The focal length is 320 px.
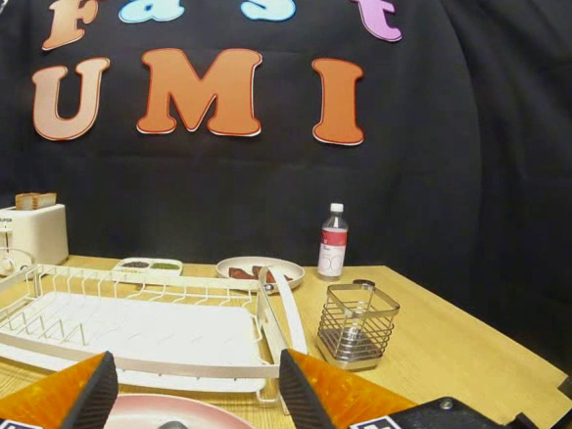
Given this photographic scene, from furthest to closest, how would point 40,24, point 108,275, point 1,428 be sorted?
point 40,24
point 108,275
point 1,428

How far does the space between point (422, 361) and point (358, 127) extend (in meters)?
0.729

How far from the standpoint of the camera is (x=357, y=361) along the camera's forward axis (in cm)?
32.8

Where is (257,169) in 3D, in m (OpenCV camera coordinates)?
(-0.073, -0.135, 0.844)

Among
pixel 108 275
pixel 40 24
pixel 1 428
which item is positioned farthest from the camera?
pixel 40 24

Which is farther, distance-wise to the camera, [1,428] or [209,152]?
[209,152]

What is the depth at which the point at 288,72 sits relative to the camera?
83.7cm

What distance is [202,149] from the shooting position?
81.8 cm

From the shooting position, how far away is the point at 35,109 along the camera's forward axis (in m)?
0.723

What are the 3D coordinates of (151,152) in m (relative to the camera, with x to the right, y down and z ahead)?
(-0.356, -0.199, 0.799)

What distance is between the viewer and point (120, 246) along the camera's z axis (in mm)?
810

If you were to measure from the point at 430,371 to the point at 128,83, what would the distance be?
1.002 meters

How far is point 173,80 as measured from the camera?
78.7 cm

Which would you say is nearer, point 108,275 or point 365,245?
point 108,275

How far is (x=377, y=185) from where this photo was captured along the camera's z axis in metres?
0.907

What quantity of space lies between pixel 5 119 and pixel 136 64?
1.585 feet

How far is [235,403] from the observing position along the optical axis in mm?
254

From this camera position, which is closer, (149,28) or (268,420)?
(268,420)

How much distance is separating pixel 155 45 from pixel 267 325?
89.9cm

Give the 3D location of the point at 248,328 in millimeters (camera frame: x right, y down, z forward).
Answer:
(-46, 184, 426)

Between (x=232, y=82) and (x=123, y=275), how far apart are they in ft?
2.165

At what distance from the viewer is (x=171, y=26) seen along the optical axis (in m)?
0.770

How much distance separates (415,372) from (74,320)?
1.514ft
